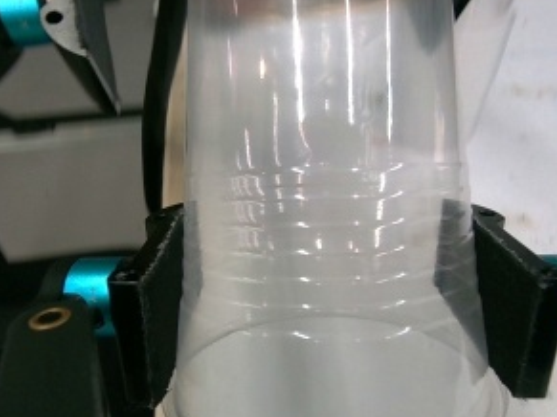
[request] What distance is the spot at x=519, y=87 from the camera at?
[reply] The camera is 13.9 inches from the spot at x=519, y=87.
[request] What distance is the spot at x=339, y=60 from the camera at?
[reply] The camera is 3.7 inches from the spot at x=339, y=60.
[request] What distance is the spot at x=355, y=117 from the camera at?
[reply] The camera is 3.7 inches from the spot at x=355, y=117.
[request] What distance is the spot at x=52, y=234 from the camera at?
[reply] The camera is 45.7 inches from the spot at x=52, y=234.
[request] What distance is the spot at x=16, y=94 from the camera at?
[reply] The camera is 61.3 inches from the spot at x=16, y=94.
[request] What distance is the spot at x=387, y=180 from the camera at?
[reply] The camera is 3.6 inches from the spot at x=387, y=180.
